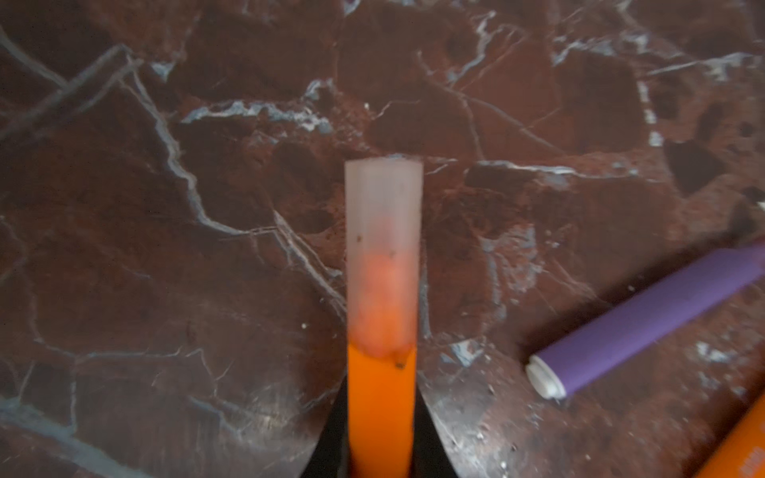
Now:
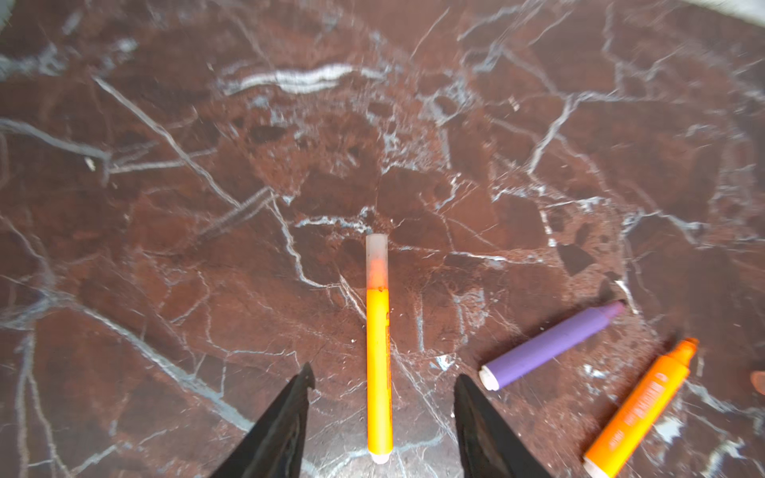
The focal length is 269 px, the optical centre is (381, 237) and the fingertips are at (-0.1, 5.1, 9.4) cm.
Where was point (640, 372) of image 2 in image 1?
out of view
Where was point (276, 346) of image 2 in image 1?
[166, 342]
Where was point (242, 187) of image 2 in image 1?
[66, 46]
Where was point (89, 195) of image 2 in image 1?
out of view
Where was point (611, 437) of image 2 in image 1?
[741, 461]
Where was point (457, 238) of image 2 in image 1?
[488, 136]
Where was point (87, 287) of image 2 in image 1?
out of view
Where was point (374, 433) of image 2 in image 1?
out of view
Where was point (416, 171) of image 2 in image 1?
[412, 7]
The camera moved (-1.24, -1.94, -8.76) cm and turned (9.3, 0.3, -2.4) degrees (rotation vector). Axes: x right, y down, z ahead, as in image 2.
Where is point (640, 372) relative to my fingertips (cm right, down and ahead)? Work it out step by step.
Same point in image 1: out of view, so can't triangulate
Depth by eye ≈ 20.1 cm
Right of the camera ≈ 19.5 cm
Down from the camera ≈ 9.4 cm
Offset = (right, down, depth) - fingertips = (19.5, 9.4, 20.1) - (-0.1, 5.1, 9.4) = (19.6, 4.3, 10.7) cm
Is that point where the fingertips would close? no
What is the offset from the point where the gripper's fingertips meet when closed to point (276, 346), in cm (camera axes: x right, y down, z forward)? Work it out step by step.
Same point in image 1: (166, 342)
Lens distortion: small
Corrected for the turn = (166, 342) rotated by (-9.3, -0.3, 2.4) degrees = (141, 387)
Shift in x = 141 - 276 = -135 px
Pixels from centre = 141 - 381 = -240 px
Depth = (focal length × move right - pixels from centre × move ahead) / shift = (269 × (-1.24) - (-240) × (-8.76)) / (-135) = (-333.56 - 2102.4) / (-135) = -2435.96 / (-135) = 18.0 cm
Right of the camera ≈ -7.0 cm
Down from the camera ≈ 6.8 cm
Offset = (right, down, depth) - fingertips = (-7.0, 6.8, 18.0) - (-0.1, 5.1, 9.4) = (-6.9, 1.7, 8.6) cm
Is that point where the fingertips would close? no
